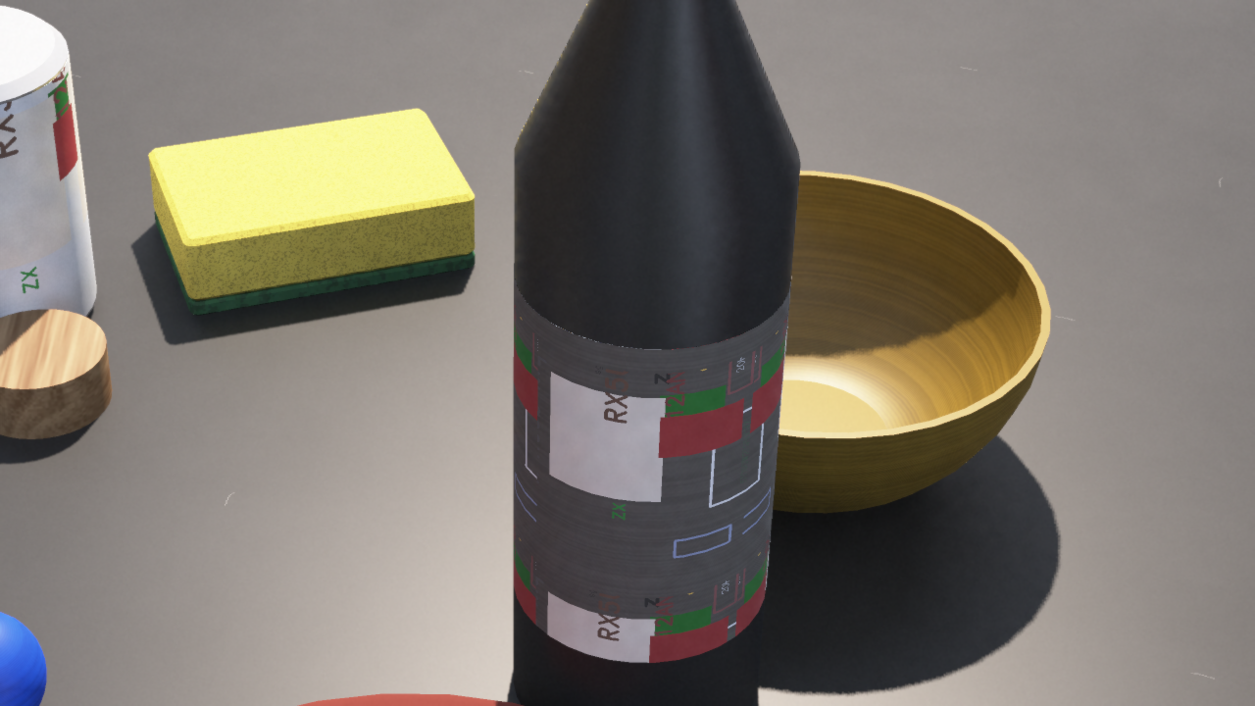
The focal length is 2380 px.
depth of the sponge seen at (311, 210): 89.1 cm
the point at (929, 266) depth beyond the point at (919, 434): 11.7 cm
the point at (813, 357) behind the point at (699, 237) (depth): 26.7 cm
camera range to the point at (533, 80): 104.7 cm
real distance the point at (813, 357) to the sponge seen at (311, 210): 19.6 cm
